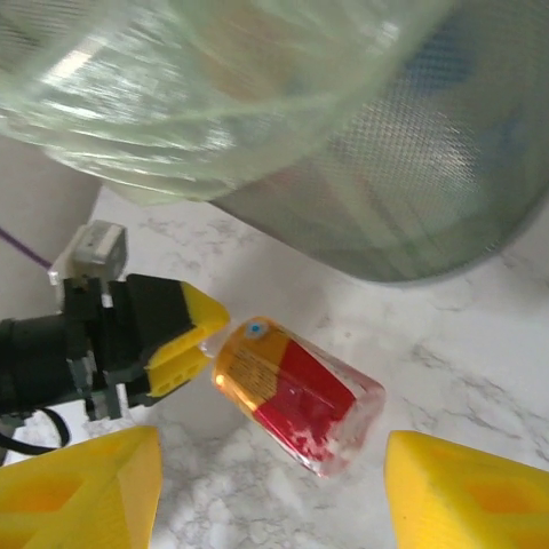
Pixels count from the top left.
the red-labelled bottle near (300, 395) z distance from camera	24.3 cm.
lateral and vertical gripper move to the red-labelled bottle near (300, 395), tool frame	Right: 1.4 cm and down: 8.7 cm.
